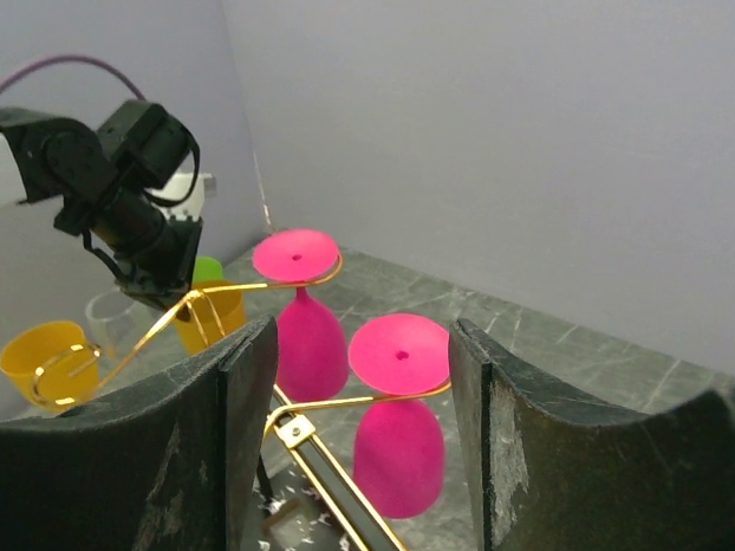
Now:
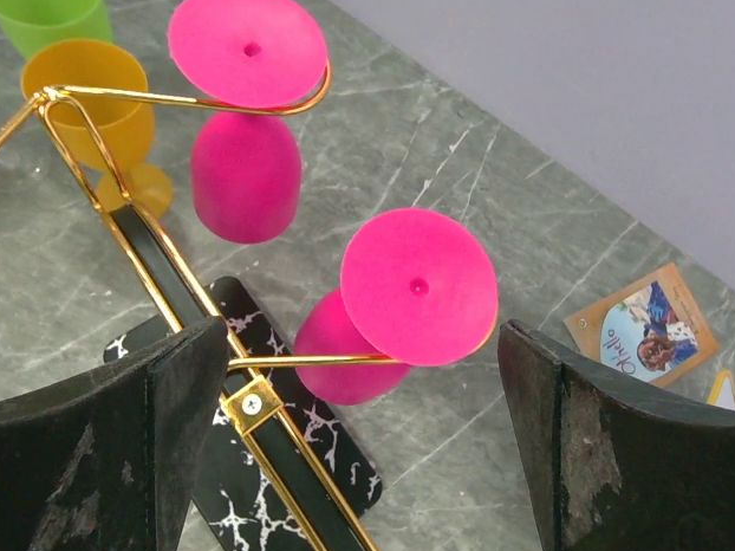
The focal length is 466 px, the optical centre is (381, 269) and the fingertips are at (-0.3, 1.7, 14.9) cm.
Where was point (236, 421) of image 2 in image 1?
[286, 440]
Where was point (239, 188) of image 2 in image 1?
[301, 352]
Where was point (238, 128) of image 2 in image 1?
[297, 311]
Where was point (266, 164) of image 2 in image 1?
[316, 331]
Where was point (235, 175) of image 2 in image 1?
[298, 342]
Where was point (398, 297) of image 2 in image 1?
[388, 362]
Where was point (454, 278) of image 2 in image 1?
[425, 346]
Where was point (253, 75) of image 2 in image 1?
[297, 266]
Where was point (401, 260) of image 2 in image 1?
[388, 343]
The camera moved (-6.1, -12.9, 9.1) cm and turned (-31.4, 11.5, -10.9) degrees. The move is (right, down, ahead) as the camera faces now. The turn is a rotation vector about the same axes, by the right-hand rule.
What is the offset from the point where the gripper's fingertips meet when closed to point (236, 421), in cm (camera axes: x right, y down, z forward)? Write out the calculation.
In image 1: (286, 440)
Lens distortion: small
Without the rotation = (286, 440) rotated by (31.4, -11.5, 10.9) degrees = (179, 148)
Parallax in y = 148 − 421 = -273 px
Pixels from centre = 148 − 269 = -121 px
Depth = (focal length × move down − pixels from centre × move ahead) / parallax = (466 × (-12.9) − (-121) × 9.1) / (-273) = (-6011.4 − (-1101.1)) / (-273) = -4910.3 / (-273) = 18.0 cm
Right of the camera = (x − centre x) × depth / focal length = (236 − 381) × 18.0 / 466 = -5.6 cm
Down from the camera = (y − centre y) × depth / focal length = (421 − 269) × 18.0 / 466 = 5.9 cm
From the fingertips = (right, down, depth) − fingertips = (-5.6, 5.9, 18.0) − (-0.3, 1.7, 14.9) = (-5.3, 4.2, 3.1) cm
Is that point where the fingertips would close? no
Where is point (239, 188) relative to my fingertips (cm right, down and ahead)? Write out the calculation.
In image 1: (301, 352)
Lens distortion: small
Without the rotation = (301, 352) rotated by (31.4, -11.5, 10.9) degrees = (199, 55)
Parallax in y = 55 − 188 = -133 px
Pixels from centre = 55 − 269 = -214 px
Depth = (focal length × move down − pixels from centre × move ahead) / parallax = (466 × (-12.9) − (-214) × 9.1) / (-133) = (-6011.4 − (-1947.4)) / (-133) = -4064 / (-133) = 30.6 cm
Right of the camera = (x − centre x) × depth / focal length = (239 − 381) × 30.6 / 466 = -9.3 cm
Down from the camera = (y − centre y) × depth / focal length = (188 − 269) × 30.6 / 466 = -5.3 cm
From the fingertips = (right, down, depth) − fingertips = (-9.3, -5.3, 30.6) − (-0.3, 1.7, 14.9) = (-9.0, -7.0, 15.7) cm
Is that point where the fingertips would close? no
